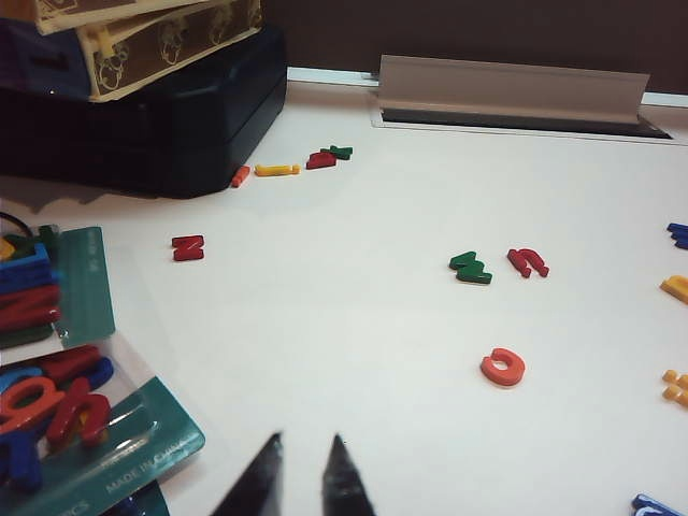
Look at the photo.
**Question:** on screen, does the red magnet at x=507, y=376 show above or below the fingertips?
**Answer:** above

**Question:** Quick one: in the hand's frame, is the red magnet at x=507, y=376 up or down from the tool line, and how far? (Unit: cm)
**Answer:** down: 11.1 cm

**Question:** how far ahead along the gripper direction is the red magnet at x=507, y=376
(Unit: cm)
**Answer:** around 14.4 cm

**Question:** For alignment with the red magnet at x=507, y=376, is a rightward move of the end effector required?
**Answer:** yes

